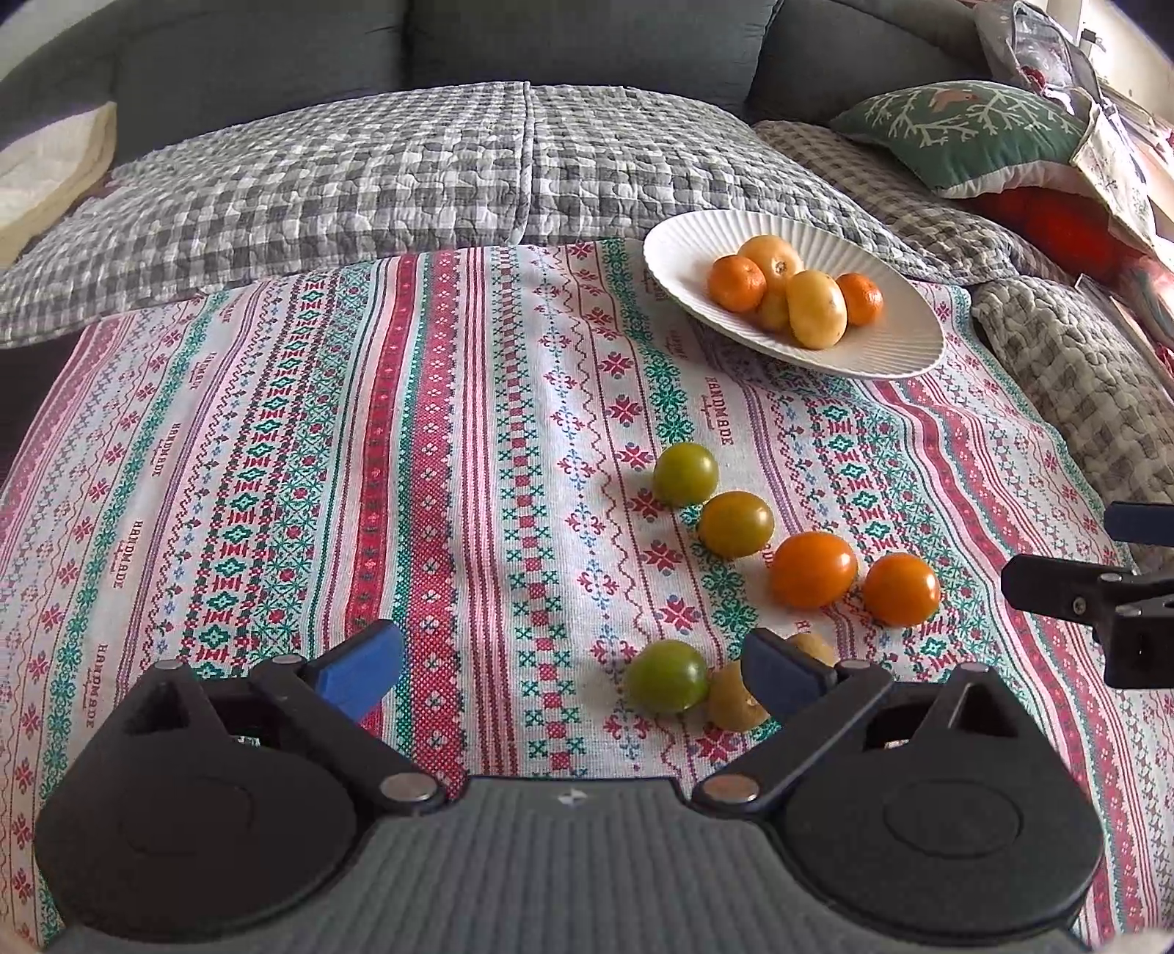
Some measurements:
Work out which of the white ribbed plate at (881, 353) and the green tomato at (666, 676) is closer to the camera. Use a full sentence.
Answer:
Between the white ribbed plate at (881, 353) and the green tomato at (666, 676), the lens is nearest to the green tomato.
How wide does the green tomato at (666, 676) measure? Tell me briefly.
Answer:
The green tomato at (666, 676) is approximately 0.030 metres in width.
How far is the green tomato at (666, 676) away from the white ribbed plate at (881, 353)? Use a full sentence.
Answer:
The direct distance between the green tomato at (666, 676) and the white ribbed plate at (881, 353) works out to 0.255 metres.
